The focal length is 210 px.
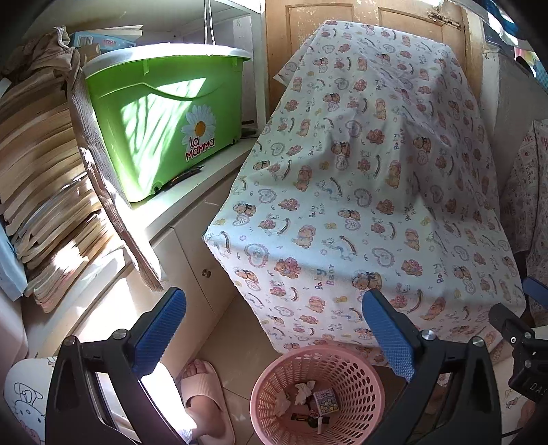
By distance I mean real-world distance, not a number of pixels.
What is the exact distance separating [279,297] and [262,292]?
2.9 centimetres

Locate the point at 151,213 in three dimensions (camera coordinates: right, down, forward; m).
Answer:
(-0.205, -0.026, 0.316)

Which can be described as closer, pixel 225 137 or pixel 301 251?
pixel 301 251

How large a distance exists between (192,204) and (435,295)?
43.3cm

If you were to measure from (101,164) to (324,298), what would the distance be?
1.140 feet

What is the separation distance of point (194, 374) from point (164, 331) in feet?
1.727

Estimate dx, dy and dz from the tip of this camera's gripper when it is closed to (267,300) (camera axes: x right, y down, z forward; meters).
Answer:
(-0.007, 0.082, 0.196)

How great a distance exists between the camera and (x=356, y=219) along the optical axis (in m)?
0.313

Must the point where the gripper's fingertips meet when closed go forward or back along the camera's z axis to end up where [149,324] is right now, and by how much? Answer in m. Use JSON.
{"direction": "back", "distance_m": 0.064}

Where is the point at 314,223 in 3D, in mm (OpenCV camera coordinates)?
(62, -8, 309)

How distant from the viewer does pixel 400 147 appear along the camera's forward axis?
11.70 inches

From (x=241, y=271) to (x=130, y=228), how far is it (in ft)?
0.580

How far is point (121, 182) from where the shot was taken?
29.2cm

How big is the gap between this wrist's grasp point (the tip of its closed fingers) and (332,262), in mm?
140

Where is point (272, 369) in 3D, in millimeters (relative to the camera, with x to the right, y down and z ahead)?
(0, 258, 324)

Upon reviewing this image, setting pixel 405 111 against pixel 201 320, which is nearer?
pixel 405 111

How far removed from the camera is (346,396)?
36.8cm

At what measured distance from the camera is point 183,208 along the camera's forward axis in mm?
358

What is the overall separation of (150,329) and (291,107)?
0.487 m

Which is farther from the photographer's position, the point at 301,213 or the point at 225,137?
the point at 225,137

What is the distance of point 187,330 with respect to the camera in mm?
449

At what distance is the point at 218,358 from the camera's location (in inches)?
20.32

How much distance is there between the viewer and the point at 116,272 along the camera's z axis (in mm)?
243

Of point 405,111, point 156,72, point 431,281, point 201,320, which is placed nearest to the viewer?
point 431,281

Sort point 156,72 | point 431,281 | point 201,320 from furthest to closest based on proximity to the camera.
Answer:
1. point 201,320
2. point 156,72
3. point 431,281

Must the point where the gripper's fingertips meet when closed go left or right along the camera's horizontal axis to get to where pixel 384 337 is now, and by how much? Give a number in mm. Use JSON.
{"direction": "right", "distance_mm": 50}

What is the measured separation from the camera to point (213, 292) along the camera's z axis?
52.9 cm
